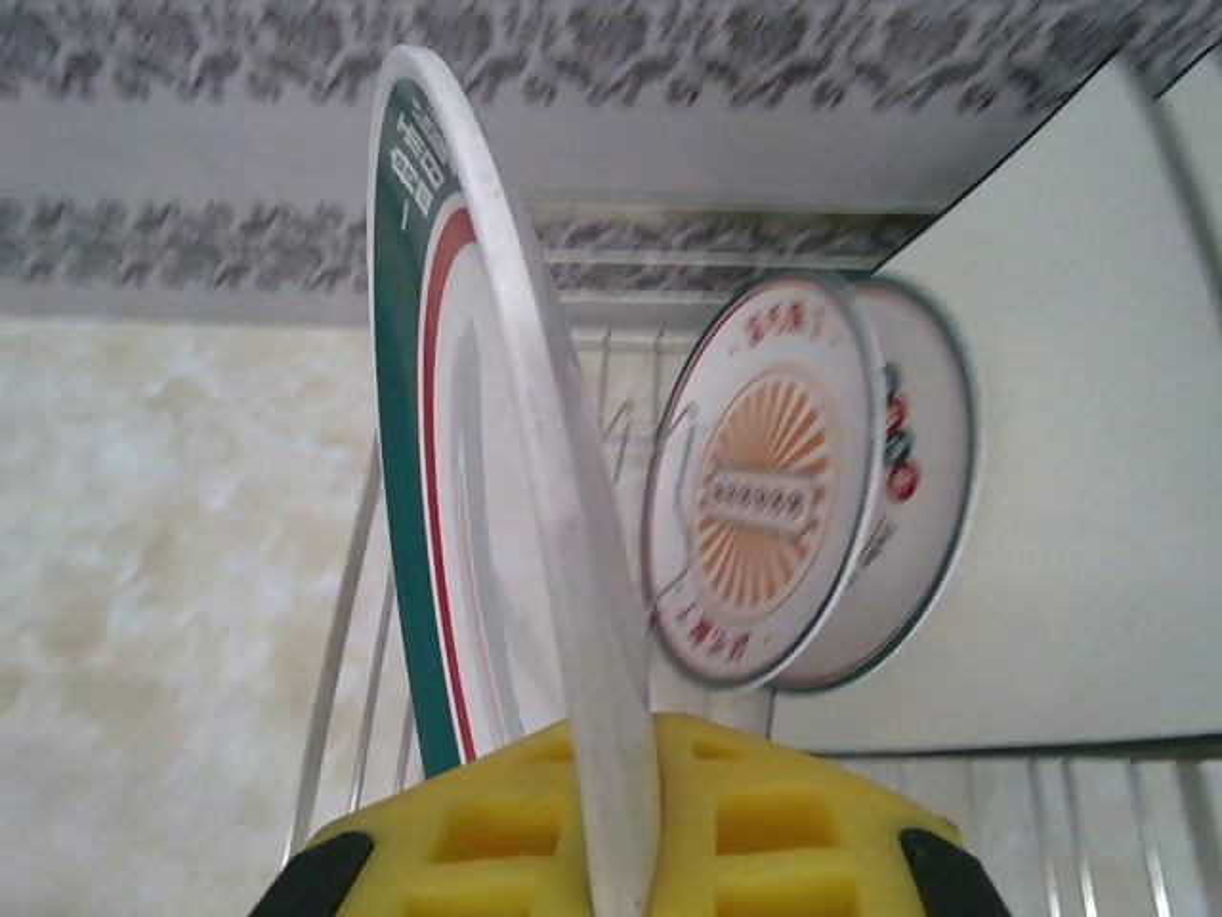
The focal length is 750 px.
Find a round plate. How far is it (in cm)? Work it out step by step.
Pixel: (766, 467)
Edge pixels: (710, 683), (816, 277)
Apparent span = √((816 - 710)² + (683 - 277)²) = 420 px
Physical span ≈ 17.0 cm
Distance = focal length × physical span / apparent span = 750 × 17.0 / 420 = 30.4 cm
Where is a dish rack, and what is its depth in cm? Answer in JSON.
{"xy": [1089, 831], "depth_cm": 34.8}
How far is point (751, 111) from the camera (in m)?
0.314
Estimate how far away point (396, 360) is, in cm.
18.3
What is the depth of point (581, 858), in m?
0.060
